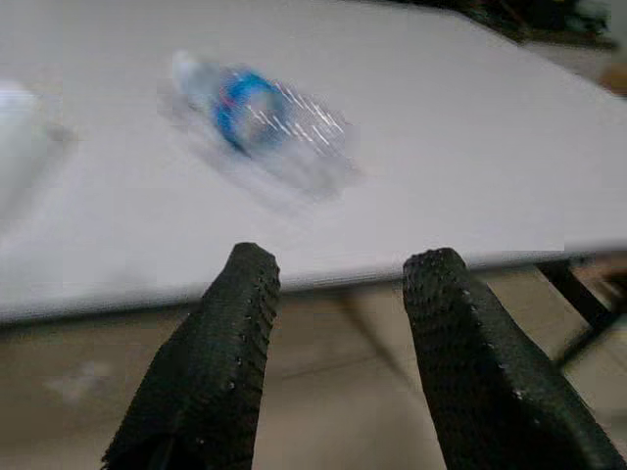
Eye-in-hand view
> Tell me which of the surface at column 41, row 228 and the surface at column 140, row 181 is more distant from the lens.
surface at column 140, row 181
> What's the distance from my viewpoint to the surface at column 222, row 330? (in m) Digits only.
0.07
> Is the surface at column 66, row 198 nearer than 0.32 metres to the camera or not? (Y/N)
Y
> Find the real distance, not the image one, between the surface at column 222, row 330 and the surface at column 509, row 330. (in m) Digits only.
0.05
